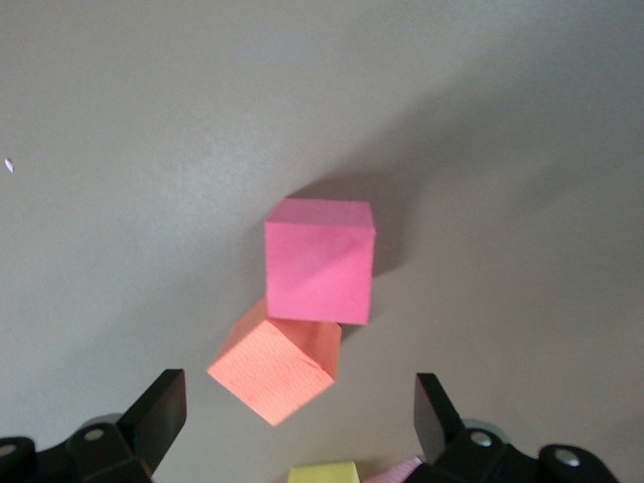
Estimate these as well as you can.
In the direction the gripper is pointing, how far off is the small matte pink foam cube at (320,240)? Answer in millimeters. ~56 mm
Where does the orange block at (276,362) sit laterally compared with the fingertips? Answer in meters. 0.020 m to the left
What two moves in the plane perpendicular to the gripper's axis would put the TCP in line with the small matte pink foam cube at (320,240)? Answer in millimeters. 8 mm to the right; 60 mm up
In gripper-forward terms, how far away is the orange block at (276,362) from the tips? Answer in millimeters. ~78 mm
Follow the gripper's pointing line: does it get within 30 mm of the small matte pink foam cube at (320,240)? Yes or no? no
